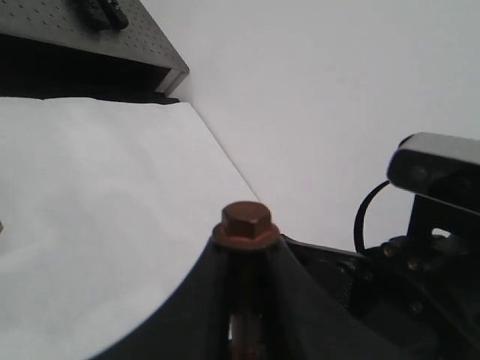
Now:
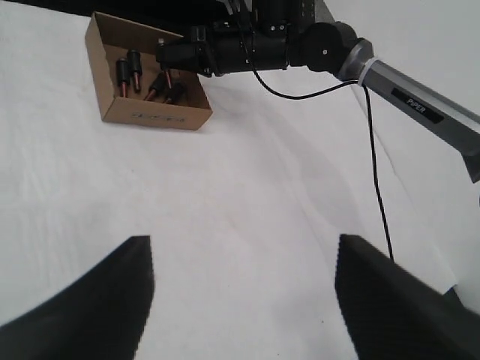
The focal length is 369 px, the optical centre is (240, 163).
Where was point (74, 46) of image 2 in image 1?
out of view
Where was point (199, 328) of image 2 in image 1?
out of view
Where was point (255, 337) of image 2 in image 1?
out of view
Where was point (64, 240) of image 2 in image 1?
out of view
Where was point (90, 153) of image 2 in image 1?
out of view
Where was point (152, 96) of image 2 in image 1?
out of view
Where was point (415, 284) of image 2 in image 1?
on the gripper
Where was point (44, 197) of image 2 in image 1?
out of view
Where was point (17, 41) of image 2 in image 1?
out of view
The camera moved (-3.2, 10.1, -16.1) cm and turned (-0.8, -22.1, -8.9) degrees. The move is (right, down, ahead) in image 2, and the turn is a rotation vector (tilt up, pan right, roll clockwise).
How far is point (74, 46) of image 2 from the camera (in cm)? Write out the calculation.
Match in image 1: out of view, so can't triangulate
Depth by eye ≈ 50.9 cm
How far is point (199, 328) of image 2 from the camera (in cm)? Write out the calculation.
Match in image 1: out of view, so can't triangulate
Depth by eye ≈ 41.8 cm
